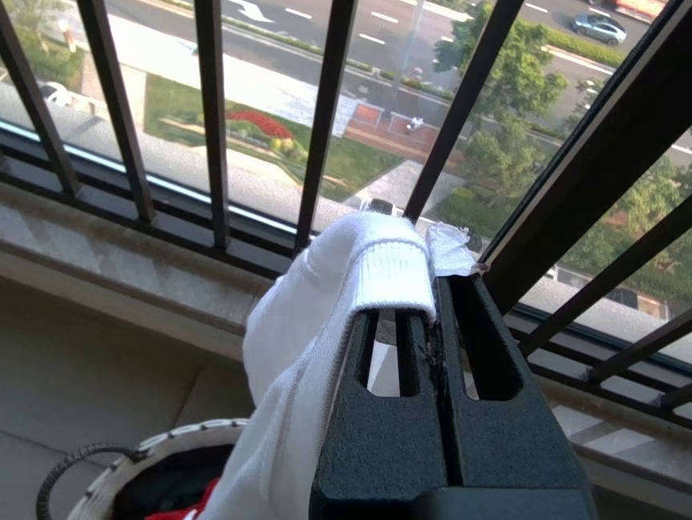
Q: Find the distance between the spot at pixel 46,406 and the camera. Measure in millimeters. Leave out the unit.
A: 1049
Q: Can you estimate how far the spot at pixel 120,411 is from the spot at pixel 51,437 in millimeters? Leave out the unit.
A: 126
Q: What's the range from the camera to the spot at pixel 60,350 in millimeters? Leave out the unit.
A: 1104
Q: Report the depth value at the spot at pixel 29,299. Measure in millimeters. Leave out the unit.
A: 1140
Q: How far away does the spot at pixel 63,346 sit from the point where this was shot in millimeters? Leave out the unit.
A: 1108
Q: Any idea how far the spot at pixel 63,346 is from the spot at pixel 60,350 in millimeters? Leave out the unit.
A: 10
